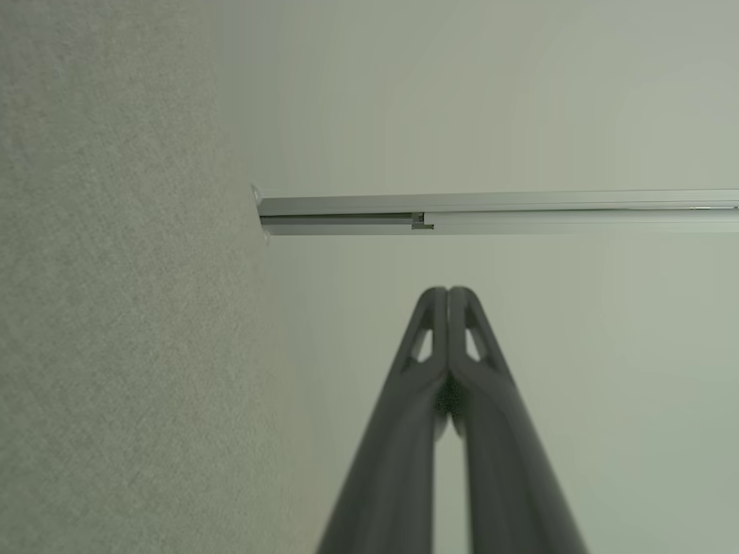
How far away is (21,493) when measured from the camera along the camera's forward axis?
0.625ft

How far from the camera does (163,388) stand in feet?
0.90

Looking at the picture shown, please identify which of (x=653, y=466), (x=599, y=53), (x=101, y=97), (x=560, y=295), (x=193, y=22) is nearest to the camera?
(x=101, y=97)

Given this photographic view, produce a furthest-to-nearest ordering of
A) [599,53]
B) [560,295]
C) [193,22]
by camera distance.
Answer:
1. [560,295]
2. [599,53]
3. [193,22]

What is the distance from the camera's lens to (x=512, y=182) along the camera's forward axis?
669 millimetres

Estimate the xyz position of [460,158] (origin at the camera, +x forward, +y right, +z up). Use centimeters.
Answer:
(66.6, 13.3, 17.7)

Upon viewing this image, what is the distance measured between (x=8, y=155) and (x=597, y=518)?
3.897ft

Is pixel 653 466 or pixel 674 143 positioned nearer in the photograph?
pixel 674 143

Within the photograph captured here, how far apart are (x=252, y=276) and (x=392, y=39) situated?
39.6 centimetres

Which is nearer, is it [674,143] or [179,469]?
[179,469]

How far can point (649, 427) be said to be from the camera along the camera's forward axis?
838 mm

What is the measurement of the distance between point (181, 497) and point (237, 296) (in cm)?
13.9

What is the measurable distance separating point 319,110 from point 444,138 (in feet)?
0.59

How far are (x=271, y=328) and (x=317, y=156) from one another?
1.143 ft

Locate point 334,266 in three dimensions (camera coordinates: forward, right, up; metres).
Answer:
(0.791, -0.055, 0.019)

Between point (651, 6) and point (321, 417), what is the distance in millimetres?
883

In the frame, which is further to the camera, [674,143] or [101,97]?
[674,143]

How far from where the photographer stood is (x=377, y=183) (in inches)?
27.89

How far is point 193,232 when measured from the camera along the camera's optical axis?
312 millimetres

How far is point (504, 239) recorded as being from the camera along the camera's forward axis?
715 mm

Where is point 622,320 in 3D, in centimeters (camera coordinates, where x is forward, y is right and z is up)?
(74.2, 43.7, -7.6)

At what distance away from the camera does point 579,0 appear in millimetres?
540

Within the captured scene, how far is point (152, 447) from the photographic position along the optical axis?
0.857 feet
